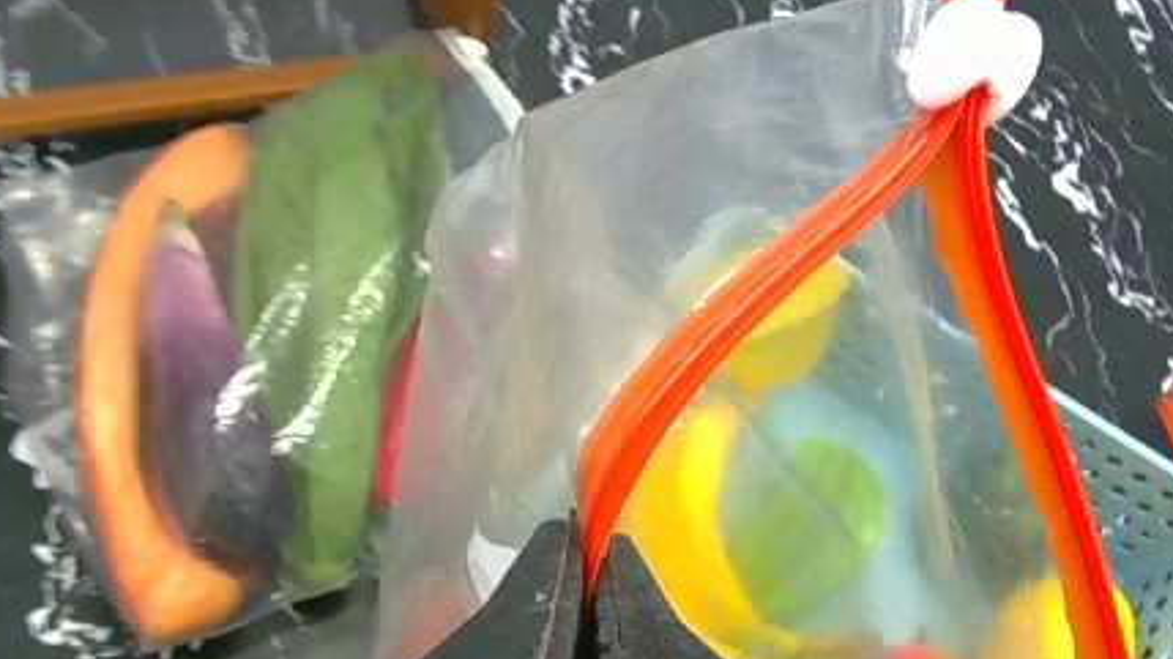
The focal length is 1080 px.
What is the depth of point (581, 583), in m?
0.122
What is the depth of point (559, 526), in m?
0.140
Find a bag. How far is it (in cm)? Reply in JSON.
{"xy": [217, 293], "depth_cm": 45.7}
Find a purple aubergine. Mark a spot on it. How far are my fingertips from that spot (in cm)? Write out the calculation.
Where the fingertips would meet: at (587, 548), depth ≈ 14.9 cm
Purple aubergine: at (203, 417), depth ≈ 42.1 cm
Forward = object depth − fingertip depth = 42.1 − 14.9 = 27.2 cm
Right of the fingertips ≈ -15.5 cm
Down from the fingertips ≈ -1.7 cm
Distance = √(forward² + right² + down²) = √(27.2² + (-15.5)² + (-1.7)²) = 31.4 cm
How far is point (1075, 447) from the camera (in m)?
0.508
